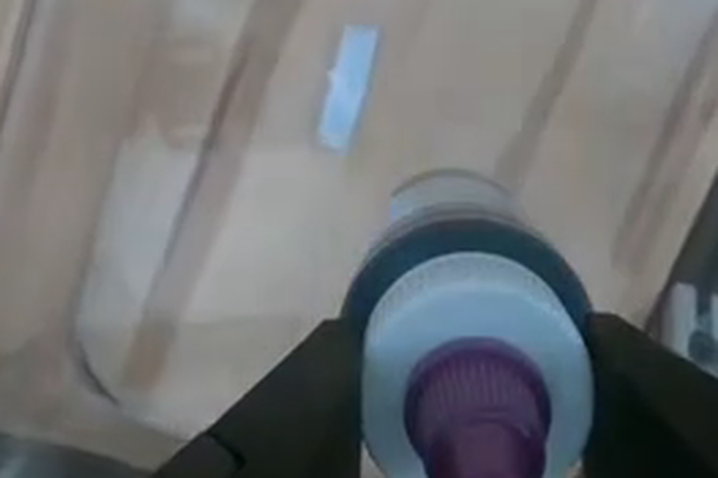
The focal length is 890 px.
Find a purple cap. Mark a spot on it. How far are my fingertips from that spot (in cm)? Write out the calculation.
Where the fingertips would meet: at (477, 357), depth ≈ 11.0 cm
Purple cap: at (479, 397), depth ≈ 9.1 cm
Ahead = object depth - fingertip depth = 9.1 - 11.0 = -1.9 cm
Right of the fingertips ≈ -0.1 cm
Down from the fingertips ≈ 0.1 cm
Distance = √(ahead² + right² + down²) = √((-1.9)² + (-0.1)² + 0.1²) = 1.9 cm
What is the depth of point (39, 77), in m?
0.234
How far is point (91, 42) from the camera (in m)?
0.233
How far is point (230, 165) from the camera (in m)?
0.245
